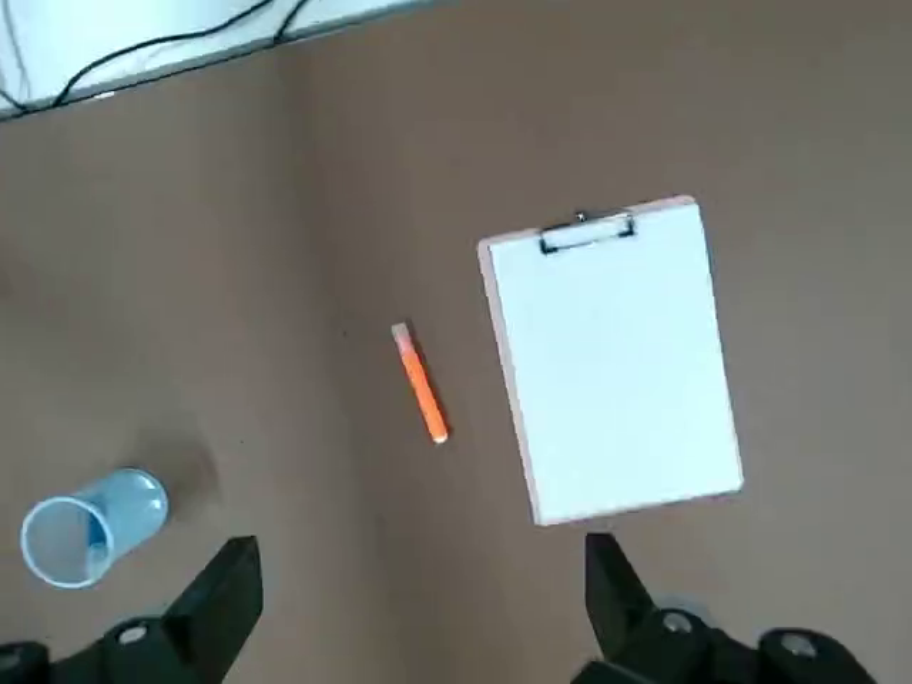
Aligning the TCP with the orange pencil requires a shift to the left.
